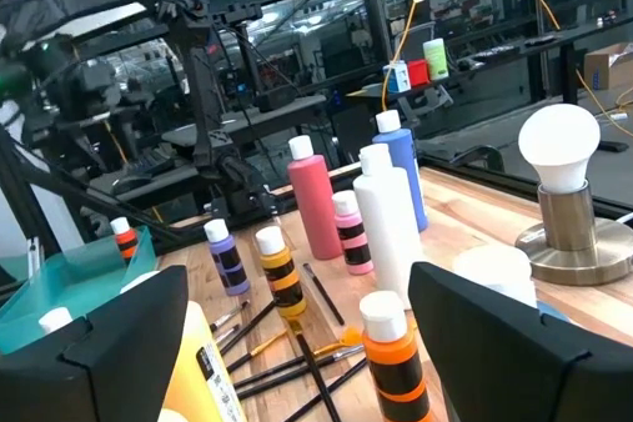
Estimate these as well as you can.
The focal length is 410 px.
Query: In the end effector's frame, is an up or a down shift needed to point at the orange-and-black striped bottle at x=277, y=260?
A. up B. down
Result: B. down
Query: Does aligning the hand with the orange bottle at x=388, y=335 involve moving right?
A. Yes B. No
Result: A. Yes
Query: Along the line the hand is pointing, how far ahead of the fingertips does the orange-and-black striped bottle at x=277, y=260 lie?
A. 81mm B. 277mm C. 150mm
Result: B. 277mm
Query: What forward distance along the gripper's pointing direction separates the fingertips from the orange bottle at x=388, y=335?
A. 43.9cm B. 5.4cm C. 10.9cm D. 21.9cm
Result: C. 10.9cm
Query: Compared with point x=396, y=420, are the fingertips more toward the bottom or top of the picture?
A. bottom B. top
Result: B. top
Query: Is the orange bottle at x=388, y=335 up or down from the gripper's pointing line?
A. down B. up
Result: A. down
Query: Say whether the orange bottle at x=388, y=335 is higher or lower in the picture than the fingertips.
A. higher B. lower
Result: B. lower
